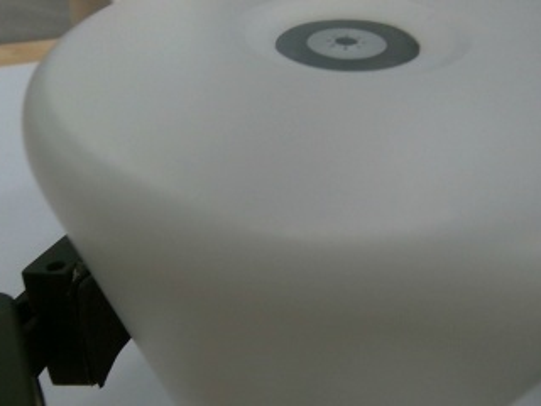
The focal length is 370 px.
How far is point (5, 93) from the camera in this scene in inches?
11.93

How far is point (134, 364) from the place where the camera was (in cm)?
17.2

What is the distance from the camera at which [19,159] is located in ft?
0.824

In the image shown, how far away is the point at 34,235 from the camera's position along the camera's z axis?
0.690ft

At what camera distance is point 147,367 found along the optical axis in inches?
6.78

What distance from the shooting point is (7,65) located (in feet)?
1.182

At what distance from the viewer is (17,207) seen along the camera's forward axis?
0.729 feet
